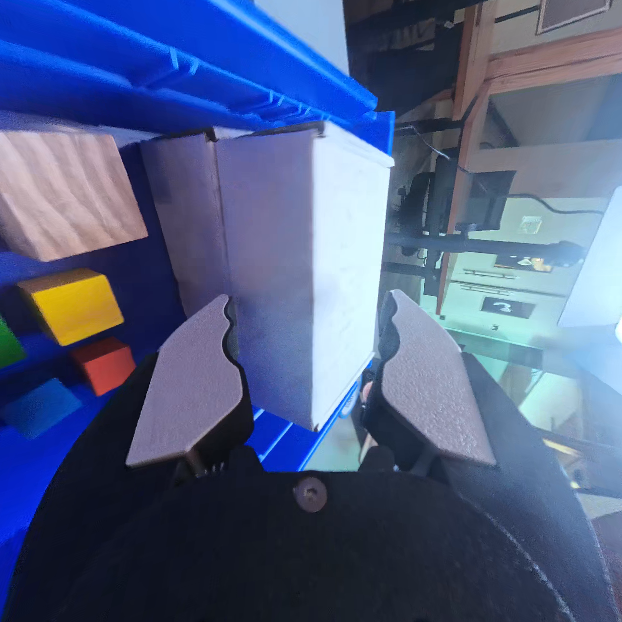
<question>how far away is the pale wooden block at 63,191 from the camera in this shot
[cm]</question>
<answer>9.3</answer>
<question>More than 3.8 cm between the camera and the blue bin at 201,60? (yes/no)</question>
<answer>Yes</answer>
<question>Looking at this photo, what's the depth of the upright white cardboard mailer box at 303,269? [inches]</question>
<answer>4.7</answer>
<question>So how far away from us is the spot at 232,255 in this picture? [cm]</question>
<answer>13.8</answer>
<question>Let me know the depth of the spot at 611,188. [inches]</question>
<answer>120.7</answer>
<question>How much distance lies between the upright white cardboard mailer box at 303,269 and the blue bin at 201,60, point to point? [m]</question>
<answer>0.079</answer>
